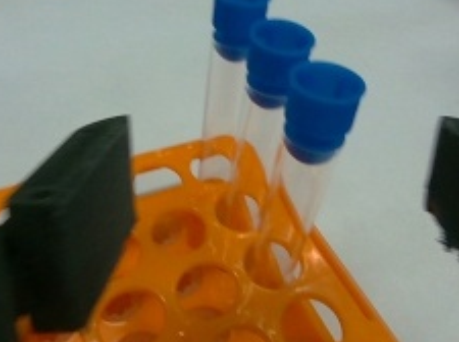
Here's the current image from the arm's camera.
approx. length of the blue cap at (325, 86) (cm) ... 2.2
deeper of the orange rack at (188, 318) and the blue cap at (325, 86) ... orange rack
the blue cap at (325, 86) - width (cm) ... 1.5
